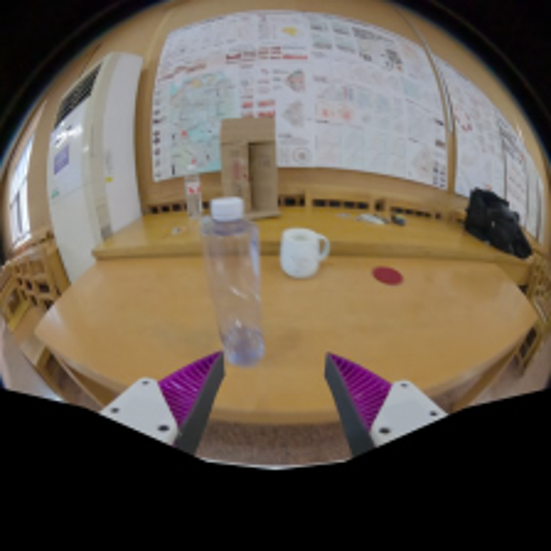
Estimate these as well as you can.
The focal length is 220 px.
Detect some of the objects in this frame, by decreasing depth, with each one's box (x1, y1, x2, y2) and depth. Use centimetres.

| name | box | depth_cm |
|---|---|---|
| wooden chair | [305, 187, 374, 212] | 98.1 |
| cardboard box | [221, 118, 280, 219] | 80.2 |
| clear plastic bottle | [184, 160, 202, 221] | 76.7 |
| red round coaster | [374, 268, 403, 285] | 51.9 |
| white mug | [280, 229, 330, 278] | 48.3 |
| clear plastic bottle | [202, 197, 266, 367] | 21.0 |

